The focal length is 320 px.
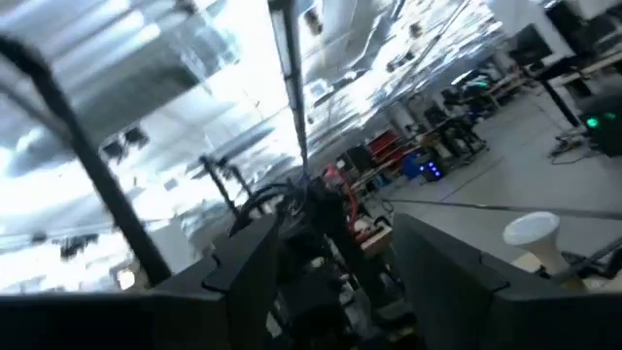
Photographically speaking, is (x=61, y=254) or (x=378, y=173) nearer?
(x=61, y=254)

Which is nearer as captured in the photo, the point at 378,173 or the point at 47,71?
the point at 47,71

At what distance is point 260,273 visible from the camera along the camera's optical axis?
0.080m

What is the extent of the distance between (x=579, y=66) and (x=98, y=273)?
554.4cm

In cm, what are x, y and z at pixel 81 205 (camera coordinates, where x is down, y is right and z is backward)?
(37.3, -259.6, -354.7)

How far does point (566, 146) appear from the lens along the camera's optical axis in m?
3.463

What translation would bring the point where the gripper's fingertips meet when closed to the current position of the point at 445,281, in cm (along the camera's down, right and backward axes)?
(0.7, 2.1, 3.5)

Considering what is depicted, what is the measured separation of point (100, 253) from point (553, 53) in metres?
5.491

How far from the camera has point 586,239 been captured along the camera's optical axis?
6.669ft

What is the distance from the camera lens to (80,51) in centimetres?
180.6

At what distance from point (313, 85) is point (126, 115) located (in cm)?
251.3

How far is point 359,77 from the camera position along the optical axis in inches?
174.72

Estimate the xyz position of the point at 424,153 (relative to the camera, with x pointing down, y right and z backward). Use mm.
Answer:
(-302, 1758, -4862)

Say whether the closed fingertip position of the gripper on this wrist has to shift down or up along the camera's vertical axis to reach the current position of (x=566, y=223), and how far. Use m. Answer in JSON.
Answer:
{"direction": "down", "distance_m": 0.355}

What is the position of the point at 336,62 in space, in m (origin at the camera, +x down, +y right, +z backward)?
(-1.514, 0.366, -4.343)

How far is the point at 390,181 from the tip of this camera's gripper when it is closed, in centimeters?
493.9

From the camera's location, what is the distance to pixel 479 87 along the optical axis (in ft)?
15.651

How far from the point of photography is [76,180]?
3.232 m

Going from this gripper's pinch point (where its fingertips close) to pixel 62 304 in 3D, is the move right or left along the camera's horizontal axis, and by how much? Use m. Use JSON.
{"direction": "left", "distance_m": 0.038}

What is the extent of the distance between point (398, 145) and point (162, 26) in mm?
3695

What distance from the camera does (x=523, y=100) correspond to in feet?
16.614

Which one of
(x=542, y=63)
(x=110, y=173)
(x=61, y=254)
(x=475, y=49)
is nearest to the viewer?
(x=110, y=173)

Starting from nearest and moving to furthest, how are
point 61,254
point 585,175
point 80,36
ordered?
point 80,36 → point 585,175 → point 61,254

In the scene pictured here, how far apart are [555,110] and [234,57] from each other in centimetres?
379.8

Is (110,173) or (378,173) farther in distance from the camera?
(378,173)

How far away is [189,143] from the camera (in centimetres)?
404.1

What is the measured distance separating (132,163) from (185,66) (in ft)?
6.251
